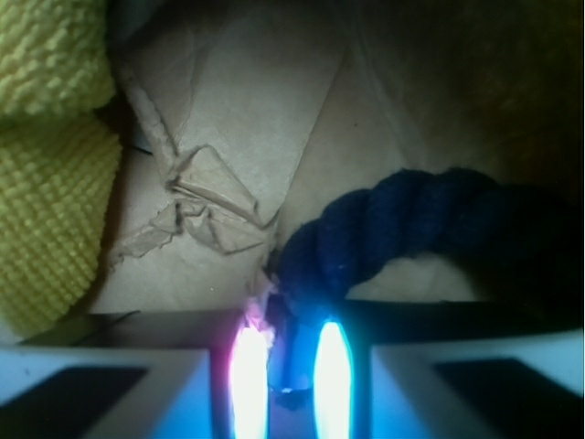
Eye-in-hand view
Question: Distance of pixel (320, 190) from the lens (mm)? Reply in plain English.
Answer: Pixel (320, 190) has a depth from the camera of 86 mm.

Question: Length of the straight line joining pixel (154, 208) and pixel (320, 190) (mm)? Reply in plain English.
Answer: Pixel (320, 190) lies at a distance from pixel (154, 208) of about 46 mm.

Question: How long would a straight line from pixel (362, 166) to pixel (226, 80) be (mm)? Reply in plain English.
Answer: The straight-line distance between pixel (362, 166) and pixel (226, 80) is 46 mm.

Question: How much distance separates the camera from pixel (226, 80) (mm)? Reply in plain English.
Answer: Pixel (226, 80) is at a depth of 83 mm.

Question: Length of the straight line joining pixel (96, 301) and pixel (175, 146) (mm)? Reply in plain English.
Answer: Measured point to point, pixel (96, 301) and pixel (175, 146) are 46 mm apart.

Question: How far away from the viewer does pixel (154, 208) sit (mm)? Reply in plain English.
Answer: Seen from the camera, pixel (154, 208) lies at a depth of 79 mm.

